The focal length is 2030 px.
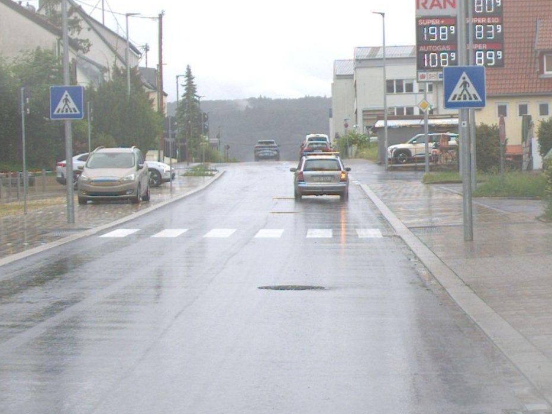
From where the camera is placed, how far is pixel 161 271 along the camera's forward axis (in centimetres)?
4612

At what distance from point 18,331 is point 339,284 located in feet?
39.8

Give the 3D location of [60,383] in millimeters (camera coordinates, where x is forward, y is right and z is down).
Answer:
(46083, -4866, 3955)

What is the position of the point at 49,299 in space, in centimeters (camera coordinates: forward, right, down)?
(4598, -510, 207)

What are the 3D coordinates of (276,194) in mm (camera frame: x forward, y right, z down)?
(35978, 16, -215)

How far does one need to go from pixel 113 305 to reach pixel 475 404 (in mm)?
12583

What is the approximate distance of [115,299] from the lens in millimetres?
46041

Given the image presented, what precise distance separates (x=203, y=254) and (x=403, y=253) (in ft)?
36.5

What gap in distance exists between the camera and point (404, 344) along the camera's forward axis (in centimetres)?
3576

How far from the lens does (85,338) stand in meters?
46.2

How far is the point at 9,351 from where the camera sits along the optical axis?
45819mm

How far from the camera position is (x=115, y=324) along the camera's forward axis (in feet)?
152

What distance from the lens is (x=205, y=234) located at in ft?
152

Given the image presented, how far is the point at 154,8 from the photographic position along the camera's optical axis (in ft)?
151

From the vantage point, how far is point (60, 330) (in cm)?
4610
